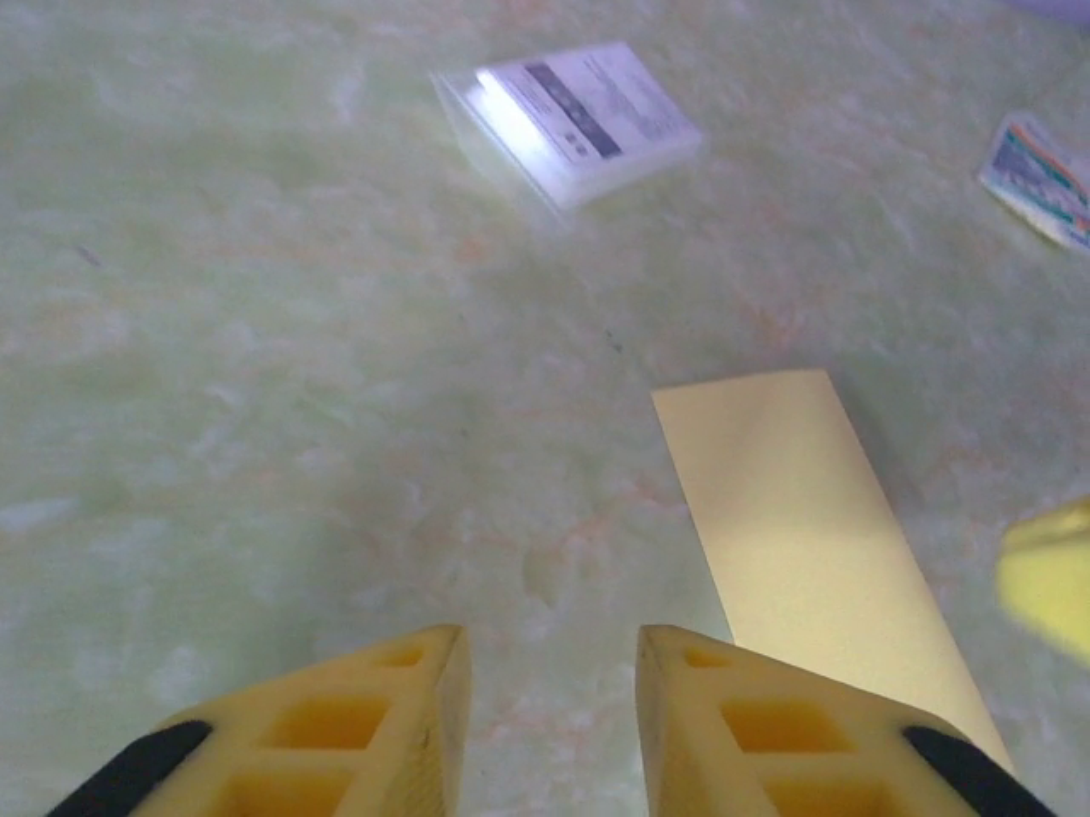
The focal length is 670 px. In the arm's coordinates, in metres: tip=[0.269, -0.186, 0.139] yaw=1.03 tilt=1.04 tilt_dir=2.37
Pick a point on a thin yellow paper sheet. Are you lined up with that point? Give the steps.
Thin yellow paper sheet: at (820, 579)
Going straight down, the gripper lands at: (398, 689)
Gap right in the image ~ 0.164 m
Gap up in the image ~ 0.048 m
Image right, in the arm's axes = (cos(yaw), sin(yaw)) = (cos(1.03), sin(1.03)) = (0.515, 0.857)
Image up, in the arm's axes = (-sin(yaw), cos(yaw)) = (-0.857, 0.515)
Move = gap right * image right + gap up * image up = 0.164 * (0.515, 0.857) + 0.048 * (-0.857, 0.515) = (0.043, 0.165) m
Goal = tip + move = (0.269, -0.186) + (0.043, 0.165) = (0.312, -0.021) m
Length of the move = sqrt(0.043**2 + 0.165**2) = 0.171 m
Lined up (within 0.02 m)? 0.171 >= 0.02, so no
